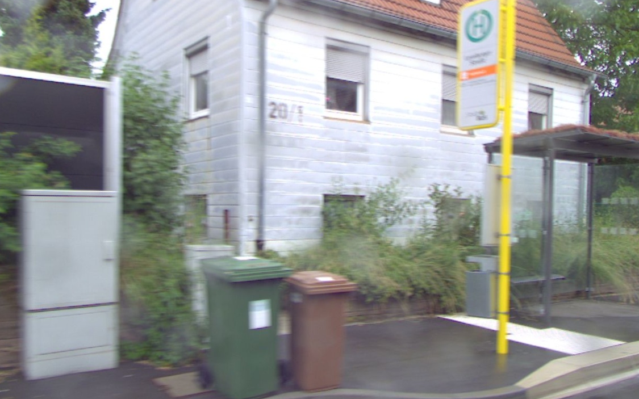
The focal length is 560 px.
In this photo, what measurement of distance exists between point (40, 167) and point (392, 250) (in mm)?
5648

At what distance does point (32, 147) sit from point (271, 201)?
4286mm

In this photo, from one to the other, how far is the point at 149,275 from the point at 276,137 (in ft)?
13.0

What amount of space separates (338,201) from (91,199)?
5.75 m

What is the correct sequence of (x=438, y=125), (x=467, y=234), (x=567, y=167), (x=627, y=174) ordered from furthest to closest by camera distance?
(x=627, y=174) → (x=567, y=167) → (x=438, y=125) → (x=467, y=234)

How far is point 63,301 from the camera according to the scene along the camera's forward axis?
180 inches

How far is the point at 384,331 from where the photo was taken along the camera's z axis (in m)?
7.36

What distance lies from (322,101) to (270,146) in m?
1.46

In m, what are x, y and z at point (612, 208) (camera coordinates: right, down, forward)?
(7.77, 0.24, 15.69)

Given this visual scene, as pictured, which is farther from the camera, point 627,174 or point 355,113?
point 627,174

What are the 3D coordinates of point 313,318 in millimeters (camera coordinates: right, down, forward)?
(-54, 936, 4555)

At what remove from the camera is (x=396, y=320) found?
24.2 feet

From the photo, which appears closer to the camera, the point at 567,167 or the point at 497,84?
the point at 497,84

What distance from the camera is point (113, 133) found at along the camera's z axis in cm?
554

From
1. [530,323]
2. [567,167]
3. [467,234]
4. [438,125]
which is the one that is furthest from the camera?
[567,167]

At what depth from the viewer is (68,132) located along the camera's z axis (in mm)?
5204

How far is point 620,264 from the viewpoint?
38.5 feet

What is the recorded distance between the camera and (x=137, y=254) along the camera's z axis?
5465 mm

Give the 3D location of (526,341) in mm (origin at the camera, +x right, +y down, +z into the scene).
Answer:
(2357, 1577, 6566)

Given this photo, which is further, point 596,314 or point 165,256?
point 596,314

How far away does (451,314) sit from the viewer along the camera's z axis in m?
7.78

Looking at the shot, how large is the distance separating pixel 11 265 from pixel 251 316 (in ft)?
7.61

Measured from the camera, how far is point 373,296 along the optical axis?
286 inches
